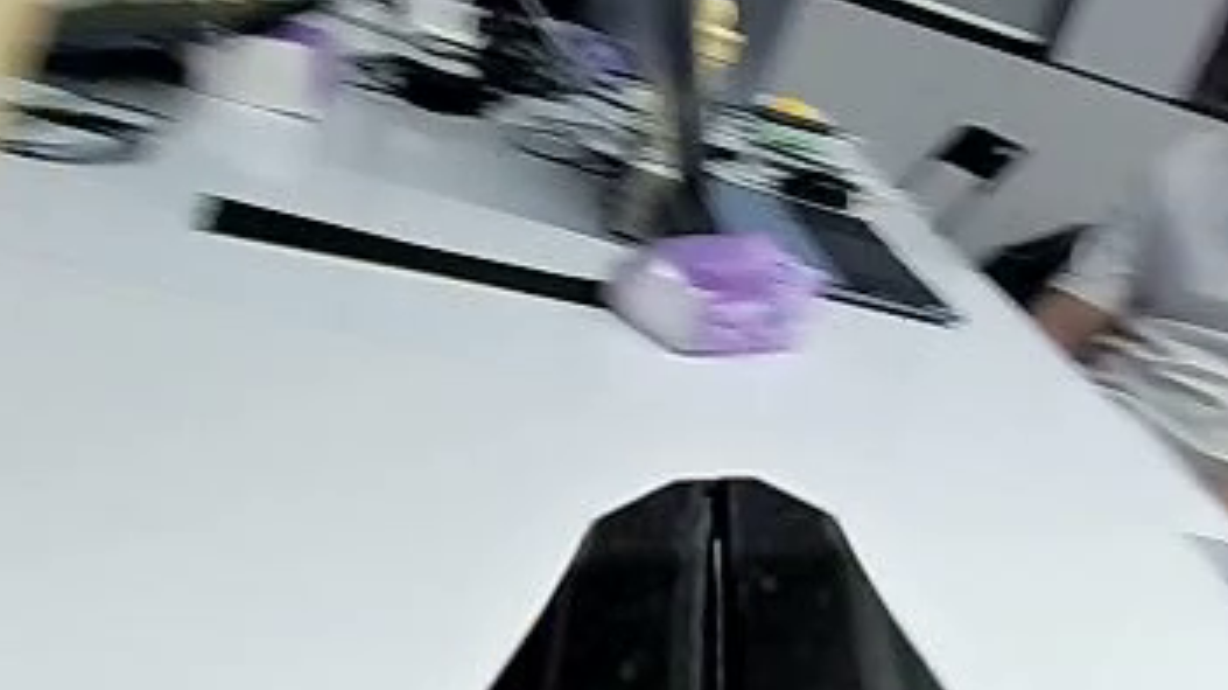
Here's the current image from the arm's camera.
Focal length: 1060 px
Which way in the image should the purple tissue pack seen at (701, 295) be dragged so it ends up nearer the black strip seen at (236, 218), left or right?

left

If this image were rotated 180 degrees, on which side of the black strip would the purple tissue pack be, left or right?

left

